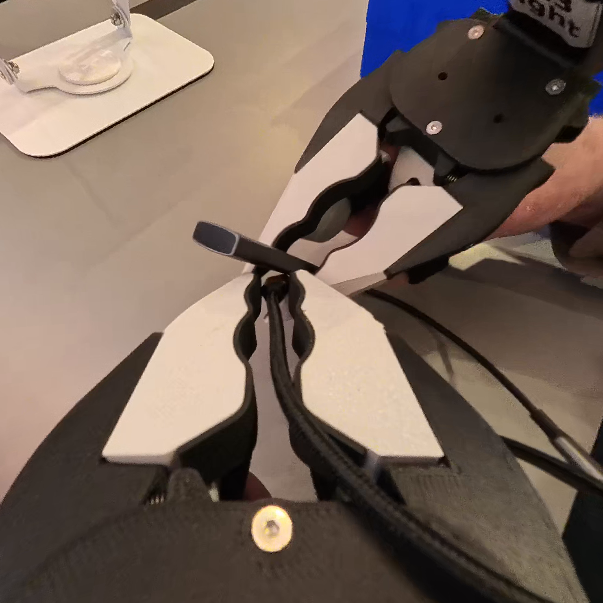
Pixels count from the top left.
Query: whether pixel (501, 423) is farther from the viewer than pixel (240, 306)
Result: Yep
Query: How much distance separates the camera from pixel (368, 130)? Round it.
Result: Roughly 16 centimeters
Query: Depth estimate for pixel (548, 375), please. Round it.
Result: Roughly 23 centimeters
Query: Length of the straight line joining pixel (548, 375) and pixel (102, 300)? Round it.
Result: Roughly 31 centimeters
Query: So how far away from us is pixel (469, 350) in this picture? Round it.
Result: Roughly 23 centimeters
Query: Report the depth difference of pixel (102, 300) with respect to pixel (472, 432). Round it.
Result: Roughly 15 centimeters
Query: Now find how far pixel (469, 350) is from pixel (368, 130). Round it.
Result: Roughly 16 centimeters
